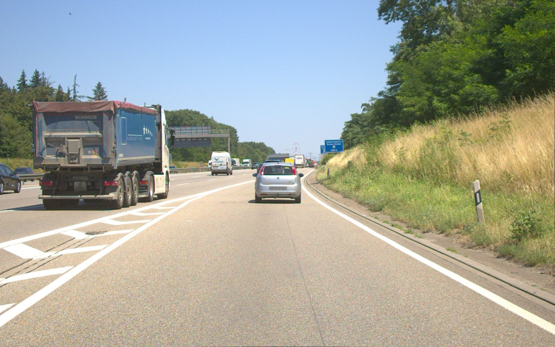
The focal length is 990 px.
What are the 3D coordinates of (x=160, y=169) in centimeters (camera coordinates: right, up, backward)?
(-427, 1, -3669)

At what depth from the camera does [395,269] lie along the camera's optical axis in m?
13.2

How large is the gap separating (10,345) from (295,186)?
26.4 metres

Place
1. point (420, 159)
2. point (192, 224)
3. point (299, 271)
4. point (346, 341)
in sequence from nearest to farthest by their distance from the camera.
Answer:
1. point (346, 341)
2. point (299, 271)
3. point (192, 224)
4. point (420, 159)

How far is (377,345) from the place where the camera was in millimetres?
7943

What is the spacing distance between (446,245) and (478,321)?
8.04 metres

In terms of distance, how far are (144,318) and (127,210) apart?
56.1 ft

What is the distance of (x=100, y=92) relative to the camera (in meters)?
31.7

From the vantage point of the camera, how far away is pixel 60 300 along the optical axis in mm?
10354

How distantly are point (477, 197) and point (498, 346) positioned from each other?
13853 millimetres

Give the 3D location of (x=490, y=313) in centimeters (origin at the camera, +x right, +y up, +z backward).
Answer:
(208, -138, -958)

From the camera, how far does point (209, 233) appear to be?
18837 millimetres

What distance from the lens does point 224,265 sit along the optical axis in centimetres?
1363

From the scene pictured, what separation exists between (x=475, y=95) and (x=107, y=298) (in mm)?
38826

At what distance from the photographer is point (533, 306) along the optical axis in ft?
33.0

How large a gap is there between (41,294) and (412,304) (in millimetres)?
3993

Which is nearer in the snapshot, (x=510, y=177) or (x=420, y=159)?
(x=510, y=177)

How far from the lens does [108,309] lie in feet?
31.6

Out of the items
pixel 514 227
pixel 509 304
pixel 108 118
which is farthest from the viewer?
pixel 108 118

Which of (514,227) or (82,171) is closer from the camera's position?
(514,227)

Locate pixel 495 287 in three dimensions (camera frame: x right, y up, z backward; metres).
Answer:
(2.54, -1.35, -11.47)

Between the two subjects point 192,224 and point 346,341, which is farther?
point 192,224

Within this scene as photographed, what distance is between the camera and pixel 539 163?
2092cm
